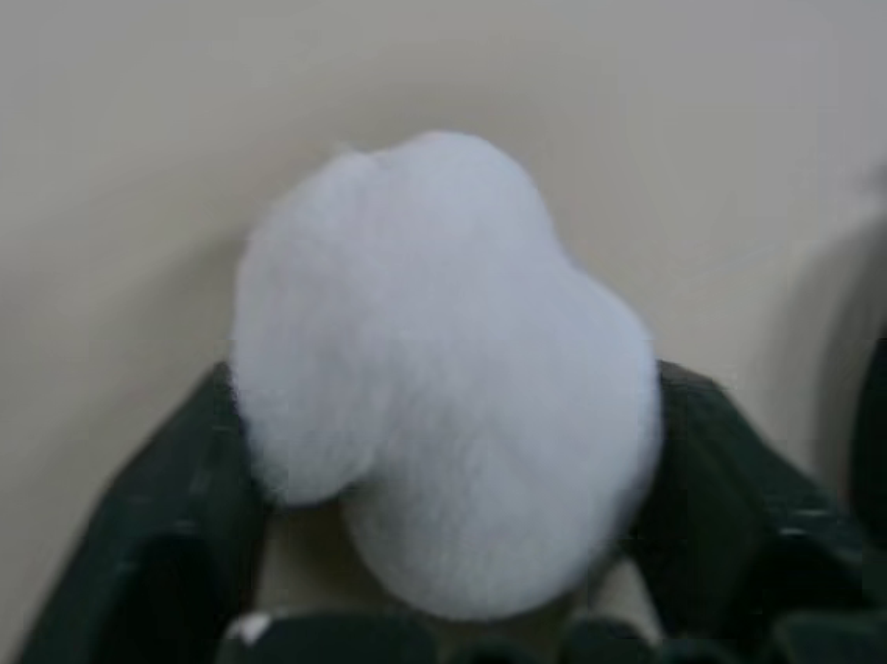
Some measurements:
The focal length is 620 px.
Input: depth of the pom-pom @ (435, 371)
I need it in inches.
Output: I'd say 2.7 in.
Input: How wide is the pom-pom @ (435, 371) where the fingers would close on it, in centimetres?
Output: About 4.9 cm.
